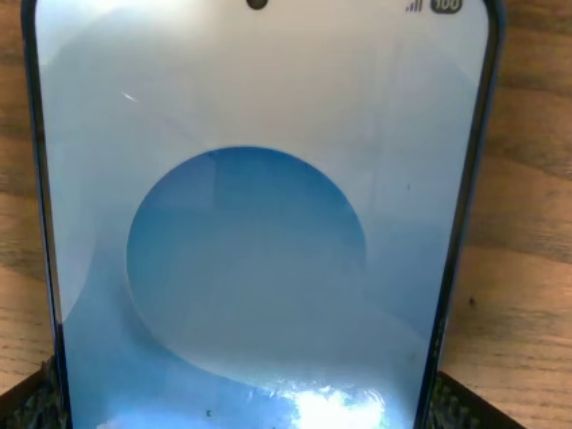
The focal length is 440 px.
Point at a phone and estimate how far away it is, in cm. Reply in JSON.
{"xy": [259, 126], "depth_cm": 7.1}
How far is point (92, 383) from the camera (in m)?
0.087
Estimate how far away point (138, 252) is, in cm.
7.8
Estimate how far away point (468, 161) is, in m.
0.073
